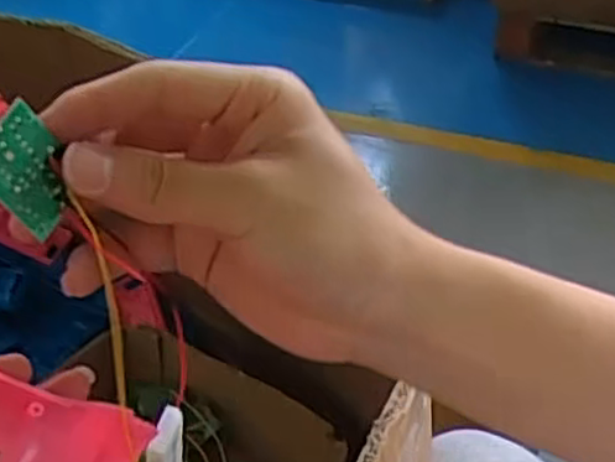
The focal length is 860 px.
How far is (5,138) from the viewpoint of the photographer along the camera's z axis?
0.247 metres

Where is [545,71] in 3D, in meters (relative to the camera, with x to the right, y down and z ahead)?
(0.619, -0.416, 2.231)

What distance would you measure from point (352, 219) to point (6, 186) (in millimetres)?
102

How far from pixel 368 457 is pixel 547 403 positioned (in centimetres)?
9.5

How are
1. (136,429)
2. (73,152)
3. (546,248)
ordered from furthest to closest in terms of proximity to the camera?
(546,248) > (136,429) > (73,152)

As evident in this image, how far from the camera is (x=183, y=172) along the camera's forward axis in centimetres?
27.1

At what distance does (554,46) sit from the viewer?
6.850ft

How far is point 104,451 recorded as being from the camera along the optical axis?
0.924ft

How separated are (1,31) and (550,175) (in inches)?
52.74

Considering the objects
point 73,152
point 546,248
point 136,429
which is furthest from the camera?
point 546,248

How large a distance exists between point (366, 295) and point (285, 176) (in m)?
0.045

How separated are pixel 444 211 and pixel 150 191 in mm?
1675

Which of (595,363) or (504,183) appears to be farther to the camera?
(504,183)

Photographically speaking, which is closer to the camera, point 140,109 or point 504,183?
point 140,109

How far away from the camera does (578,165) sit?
1780 mm

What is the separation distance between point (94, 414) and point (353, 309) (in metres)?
0.091

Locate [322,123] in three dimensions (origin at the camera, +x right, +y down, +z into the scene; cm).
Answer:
(0.5, -3.5, 28.2)

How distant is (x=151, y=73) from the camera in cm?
27.1

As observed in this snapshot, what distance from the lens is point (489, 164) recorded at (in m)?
1.881

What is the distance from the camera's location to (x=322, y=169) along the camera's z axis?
0.270 m

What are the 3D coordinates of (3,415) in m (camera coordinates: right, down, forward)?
(-0.095, 0.057, 0.270)

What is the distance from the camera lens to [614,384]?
0.957 feet

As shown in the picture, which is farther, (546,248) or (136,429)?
(546,248)
